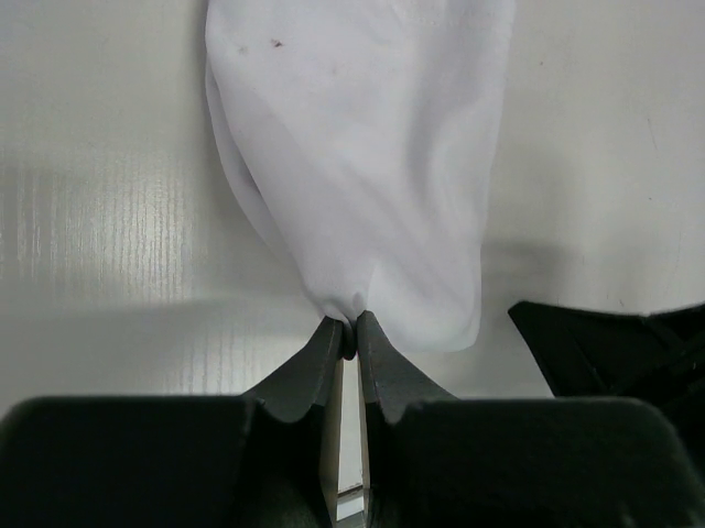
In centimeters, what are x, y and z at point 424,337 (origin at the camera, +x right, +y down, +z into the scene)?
(4.0, 3.5, 21.4)

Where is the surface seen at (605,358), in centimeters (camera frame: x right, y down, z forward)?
(13.8, 4.8, 22.0)

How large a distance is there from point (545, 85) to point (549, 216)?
0.304 feet

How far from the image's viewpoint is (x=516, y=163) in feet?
0.929

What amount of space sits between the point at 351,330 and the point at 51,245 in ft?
0.347

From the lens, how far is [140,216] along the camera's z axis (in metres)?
0.160

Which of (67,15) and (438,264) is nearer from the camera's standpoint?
(67,15)

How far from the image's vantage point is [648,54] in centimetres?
39.5

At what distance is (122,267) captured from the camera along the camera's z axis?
6.21 inches

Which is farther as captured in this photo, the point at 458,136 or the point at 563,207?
the point at 563,207

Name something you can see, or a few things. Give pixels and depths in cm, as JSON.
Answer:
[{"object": "white t-shirt", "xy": [365, 165], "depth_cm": 18.2}]

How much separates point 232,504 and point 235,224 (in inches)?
6.19

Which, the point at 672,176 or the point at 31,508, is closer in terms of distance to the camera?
the point at 31,508

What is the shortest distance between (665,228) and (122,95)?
20.36 inches

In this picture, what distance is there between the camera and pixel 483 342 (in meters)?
0.278

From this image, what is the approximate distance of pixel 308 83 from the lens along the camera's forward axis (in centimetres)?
16.9

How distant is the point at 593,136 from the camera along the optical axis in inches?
13.37

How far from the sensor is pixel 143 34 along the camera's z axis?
0.512ft
